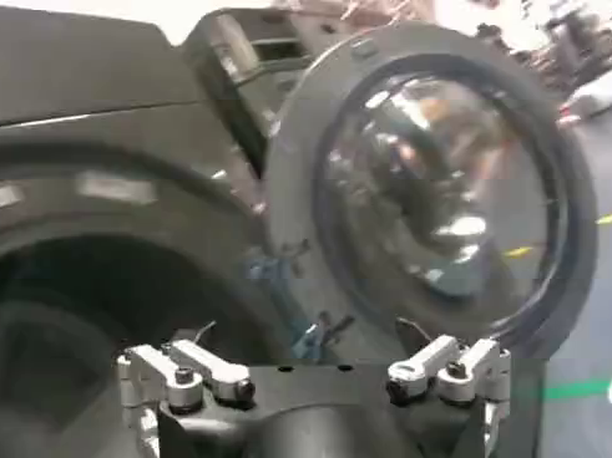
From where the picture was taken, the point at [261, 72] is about 67 cm away.
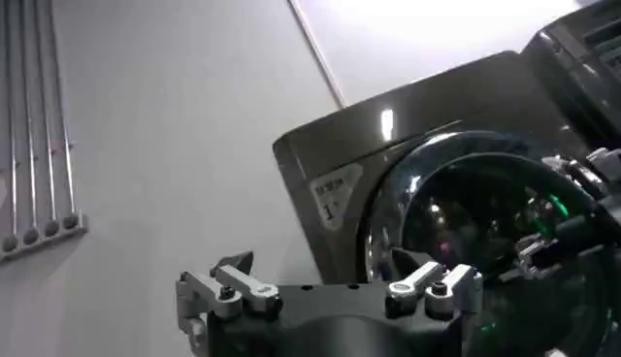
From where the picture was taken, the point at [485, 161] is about 66 cm away.
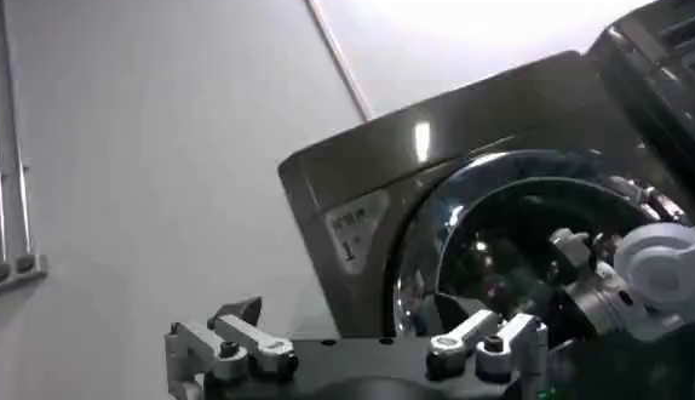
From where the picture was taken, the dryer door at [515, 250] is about 70 cm away.
